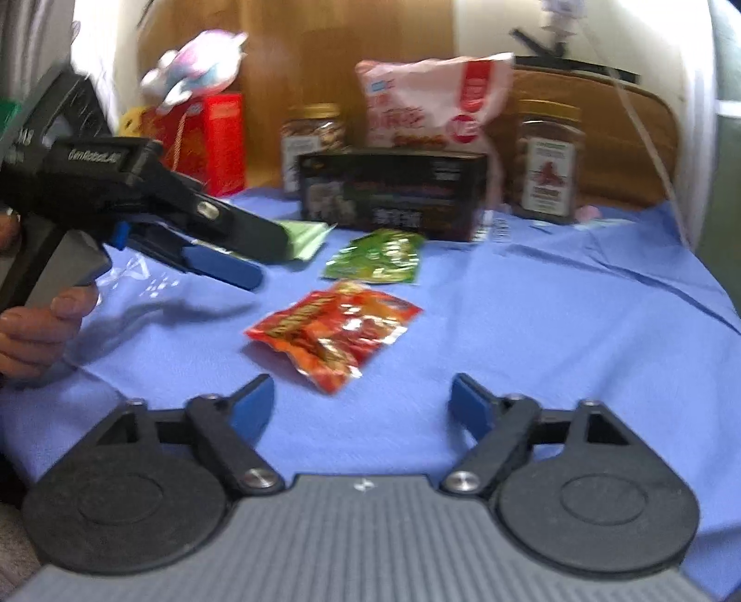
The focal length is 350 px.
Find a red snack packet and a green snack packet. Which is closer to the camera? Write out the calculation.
Red snack packet: at (334, 334), depth ≈ 18.8 cm
Green snack packet: at (378, 257), depth ≈ 28.1 cm
Comparison: 18.8 < 28.1
Closer to the camera: red snack packet
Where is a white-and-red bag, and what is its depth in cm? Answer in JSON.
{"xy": [431, 107], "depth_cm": 42.2}
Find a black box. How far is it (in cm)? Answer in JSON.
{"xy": [394, 195], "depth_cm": 33.4}
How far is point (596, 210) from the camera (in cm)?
43.0
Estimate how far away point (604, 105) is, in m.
0.37
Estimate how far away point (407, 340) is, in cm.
19.7
